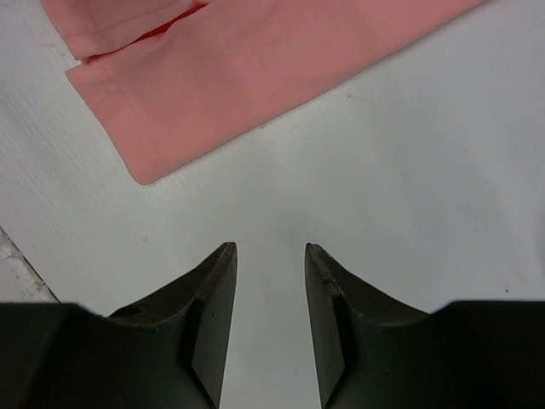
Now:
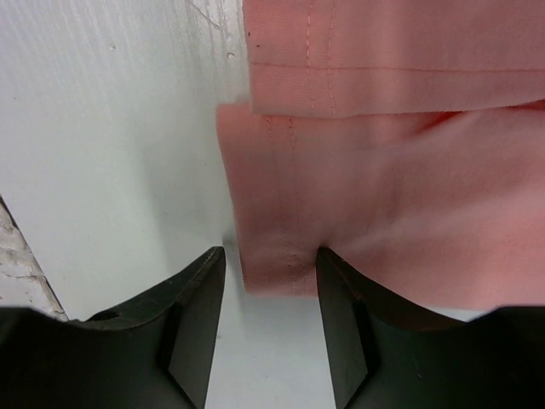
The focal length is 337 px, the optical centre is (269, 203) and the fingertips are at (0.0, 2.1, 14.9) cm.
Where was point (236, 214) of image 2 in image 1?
[112, 139]
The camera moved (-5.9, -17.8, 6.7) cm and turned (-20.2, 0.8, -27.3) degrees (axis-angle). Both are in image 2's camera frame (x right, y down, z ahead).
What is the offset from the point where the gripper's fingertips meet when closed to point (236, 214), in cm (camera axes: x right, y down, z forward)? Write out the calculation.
In image 1: (112, 139)
Lens distortion: small
With the camera's turn undone = (112, 139) rotated by (20.2, -0.8, 27.3) degrees = (164, -81)
Shift in y = -81 − 214 = -295 px
Pixels from centre = -81 − 203 = -284 px
Depth = (focal length × move down − pixels from centre × move ahead) ÷ shift = (337 × (-17.8) − (-284) × 6.7) ÷ (-295) = (-5998.6 − (-1902.8)) ÷ (-295) = -4095.8 ÷ (-295) = 13.9 cm
Right of the camera = (x − centre x) × depth ÷ focal length = (236 − 269) × 13.9 ÷ 337 = -1.4 cm
Down from the camera = (y − centre y) × depth ÷ focal length = (214 − 203) × 13.9 ÷ 337 = 0.5 cm
Offset = (right, down, depth) − fingertips = (-1.4, 0.5, 13.9) − (0.0, 2.1, 14.9) = (-1.4, -1.6, -1.0) cm
Between the fingers? no
